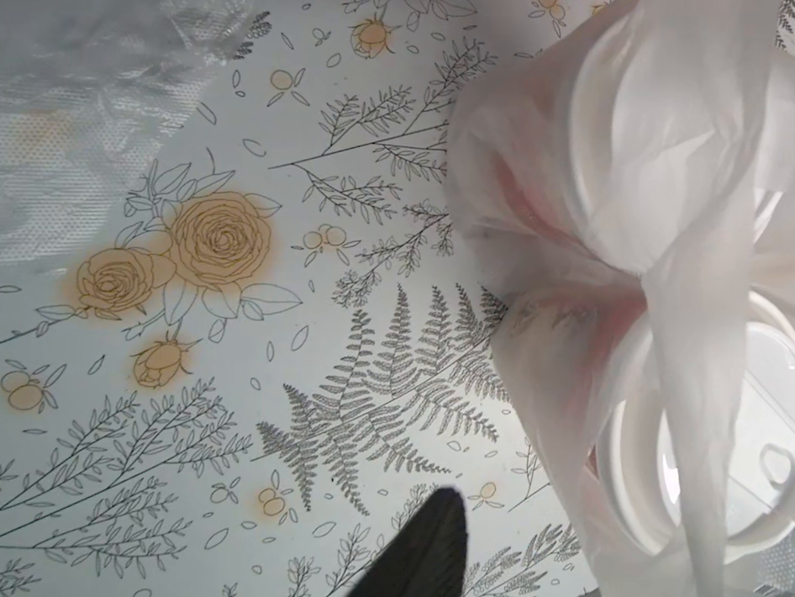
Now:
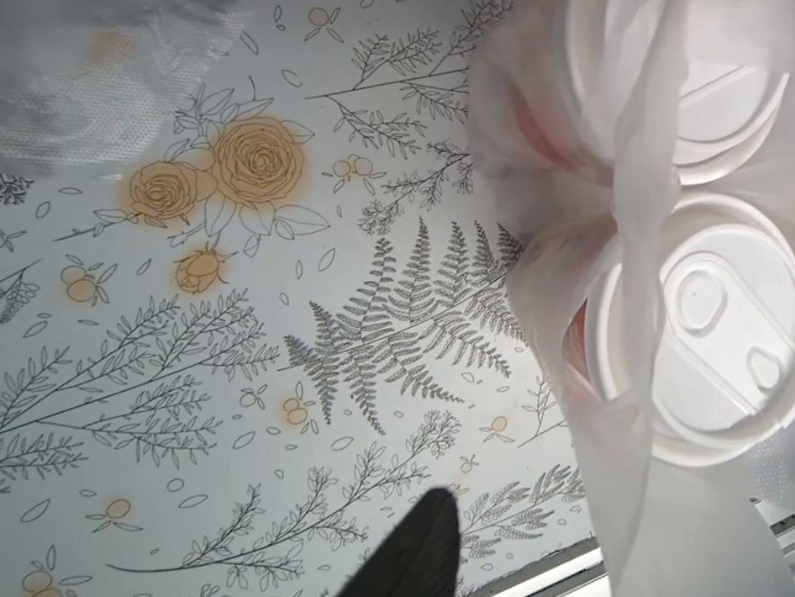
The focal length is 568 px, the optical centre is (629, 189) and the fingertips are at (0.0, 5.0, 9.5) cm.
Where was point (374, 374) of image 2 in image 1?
[355, 453]
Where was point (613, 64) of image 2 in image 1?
[631, 178]
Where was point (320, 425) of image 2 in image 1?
[299, 513]
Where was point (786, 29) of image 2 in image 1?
[792, 137]
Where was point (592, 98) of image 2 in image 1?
[604, 209]
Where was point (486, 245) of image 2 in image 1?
[468, 308]
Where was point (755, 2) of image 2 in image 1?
[768, 105]
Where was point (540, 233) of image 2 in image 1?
[526, 295]
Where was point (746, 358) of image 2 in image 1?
[760, 456]
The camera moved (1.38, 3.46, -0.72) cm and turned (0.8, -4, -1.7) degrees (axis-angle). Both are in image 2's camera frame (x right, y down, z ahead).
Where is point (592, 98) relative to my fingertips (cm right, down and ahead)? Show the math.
In image 1: (604, 209)
Lens distortion: small
Without the rotation = (604, 209) rotated by (-0.8, 4, 1.7) degrees = (643, 217)
Parallax in y = 217 - 98 = 119 px
Pixels from centre = 217 - 189 = 28 px
Depth = (focal length × move down - pixels from centre × move ahead) / parallax = (568 × 3.46 - 28 × (-0.72)) / 119 = (1965.28 - (-20.16)) / 119 = 1985.44 / 119 = 16.7 cm
Right of the camera ≈ -1.1 cm
Down from the camera ≈ -2.5 cm
From the fingertips = (right, down, depth) - fingertips = (-1.1, -2.5, 16.7) - (0.0, 5.0, 9.5) = (-1.1, -7.5, 7.2) cm
Would closing now pinch that exact spot? no
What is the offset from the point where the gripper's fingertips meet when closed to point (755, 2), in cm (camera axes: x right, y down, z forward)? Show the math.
In image 1: (768, 105)
Lens distortion: small
Without the rotation = (768, 105) rotated by (-0.8, 4, 1.7) degrees = (813, 116)
Parallax in y = 116 - 2 = 114 px
Pixels from centre = 116 - 189 = -73 px
Depth = (focal length × move down - pixels from centre × move ahead) / parallax = (568 × 3.46 - (-73) × (-0.72)) / 114 = (1965.28 - 52.56) / 114 = 1912.72 / 114 = 16.8 cm
Right of the camera ≈ 3.7 cm
Down from the camera ≈ -5.2 cm
From the fingertips = (right, down, depth) - fingertips = (3.7, -5.2, 16.8) - (0.0, 5.0, 9.5) = (3.7, -10.2, 7.3) cm
Would closing now pinch that exact spot? no
